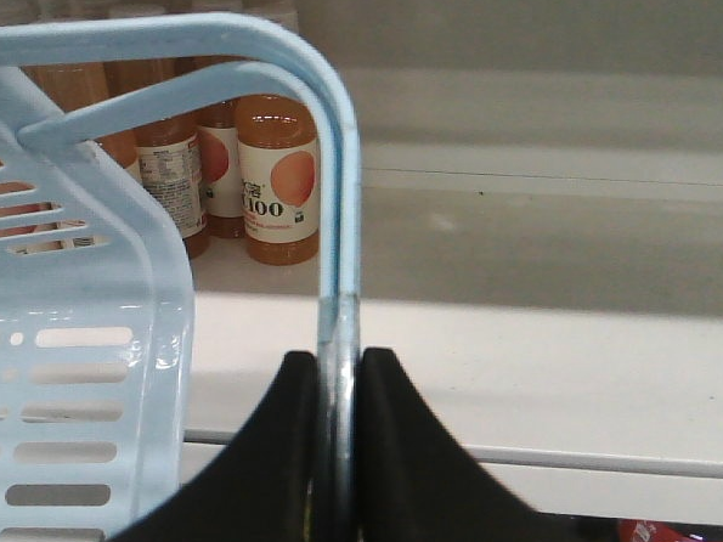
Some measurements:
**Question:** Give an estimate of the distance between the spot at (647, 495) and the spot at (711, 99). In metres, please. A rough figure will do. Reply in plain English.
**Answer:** The direct distance between the spot at (647, 495) and the spot at (711, 99) works out to 0.41 m.

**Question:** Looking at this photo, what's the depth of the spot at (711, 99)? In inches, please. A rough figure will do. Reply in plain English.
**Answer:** Along the camera's viewing axis, the spot at (711, 99) is 23 in out.

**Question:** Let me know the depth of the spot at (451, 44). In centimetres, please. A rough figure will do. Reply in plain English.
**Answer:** From the lens, the spot at (451, 44) is about 57 cm away.

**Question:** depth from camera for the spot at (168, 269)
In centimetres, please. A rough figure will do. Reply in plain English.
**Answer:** From the viewpoint of this photo, the spot at (168, 269) is 23 cm away.

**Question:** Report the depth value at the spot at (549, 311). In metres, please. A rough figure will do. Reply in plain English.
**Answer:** The camera is separated from the spot at (549, 311) by 0.47 m.

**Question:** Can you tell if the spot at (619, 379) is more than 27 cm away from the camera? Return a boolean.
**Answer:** true

